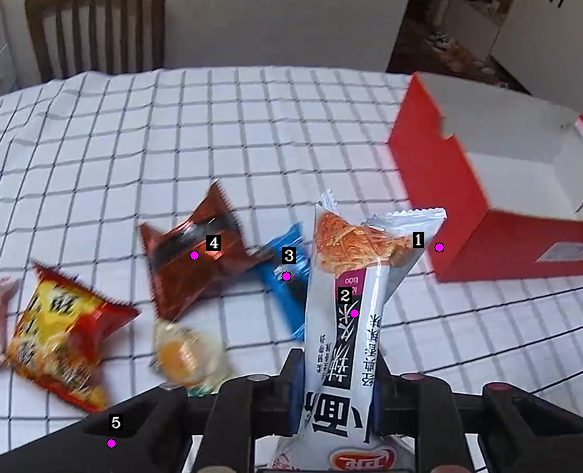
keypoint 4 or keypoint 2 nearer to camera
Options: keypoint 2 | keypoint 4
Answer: keypoint 2
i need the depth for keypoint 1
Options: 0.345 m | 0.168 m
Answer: 0.345 m
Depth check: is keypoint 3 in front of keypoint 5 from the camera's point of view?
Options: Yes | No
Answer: No
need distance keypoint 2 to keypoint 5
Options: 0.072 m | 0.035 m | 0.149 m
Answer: 0.072 m
